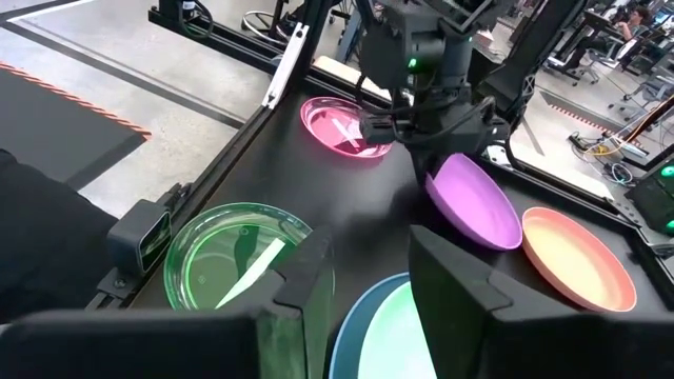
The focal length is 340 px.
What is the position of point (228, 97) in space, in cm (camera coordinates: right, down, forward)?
(-54.2, -46.7, 170.4)

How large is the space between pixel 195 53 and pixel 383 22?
186.9cm

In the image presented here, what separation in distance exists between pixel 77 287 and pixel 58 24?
1.838 meters

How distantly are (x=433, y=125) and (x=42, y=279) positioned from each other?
47.8 centimetres

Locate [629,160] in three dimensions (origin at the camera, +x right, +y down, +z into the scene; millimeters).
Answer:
(3080, -320, 3566)

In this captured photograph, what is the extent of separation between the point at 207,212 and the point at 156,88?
4.855 feet

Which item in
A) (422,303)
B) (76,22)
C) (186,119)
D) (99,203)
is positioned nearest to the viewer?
(422,303)

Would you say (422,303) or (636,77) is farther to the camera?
(636,77)

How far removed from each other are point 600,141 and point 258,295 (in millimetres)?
4655

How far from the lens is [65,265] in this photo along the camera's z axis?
0.399m

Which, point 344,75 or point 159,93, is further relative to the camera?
point 159,93

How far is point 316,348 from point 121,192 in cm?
126.3

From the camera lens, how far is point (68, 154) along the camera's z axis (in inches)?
44.60

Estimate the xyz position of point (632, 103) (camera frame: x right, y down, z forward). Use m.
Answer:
(3.821, -1.128, 4.377)

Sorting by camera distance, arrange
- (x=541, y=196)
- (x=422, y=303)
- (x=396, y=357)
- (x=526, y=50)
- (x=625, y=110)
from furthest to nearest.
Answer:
(x=625, y=110) → (x=541, y=196) → (x=526, y=50) → (x=396, y=357) → (x=422, y=303)

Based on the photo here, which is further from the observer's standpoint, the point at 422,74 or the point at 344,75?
the point at 344,75

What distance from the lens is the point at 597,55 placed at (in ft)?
14.803

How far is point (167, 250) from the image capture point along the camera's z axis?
0.297m

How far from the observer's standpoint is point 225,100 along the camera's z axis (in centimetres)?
167.5

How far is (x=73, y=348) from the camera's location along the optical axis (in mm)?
35

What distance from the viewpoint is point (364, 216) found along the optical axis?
17.11 inches

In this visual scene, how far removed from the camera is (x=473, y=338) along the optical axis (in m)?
0.066

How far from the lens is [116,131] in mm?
1281
